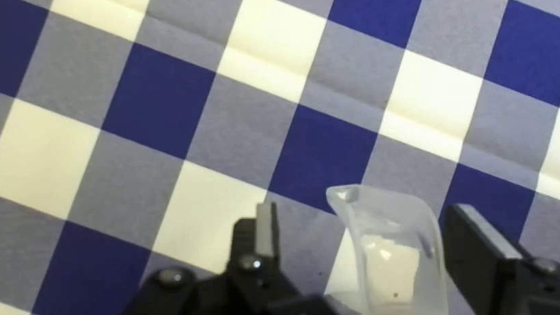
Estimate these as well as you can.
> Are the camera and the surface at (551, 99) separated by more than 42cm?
No
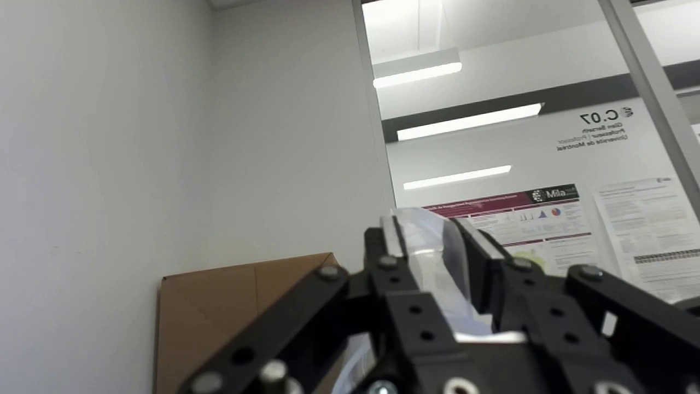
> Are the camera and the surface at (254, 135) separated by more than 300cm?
No
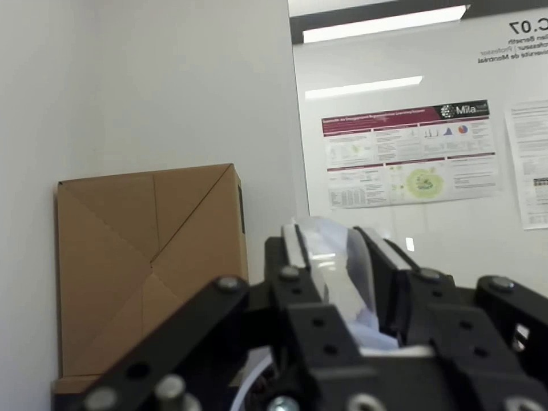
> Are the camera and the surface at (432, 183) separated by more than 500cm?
No
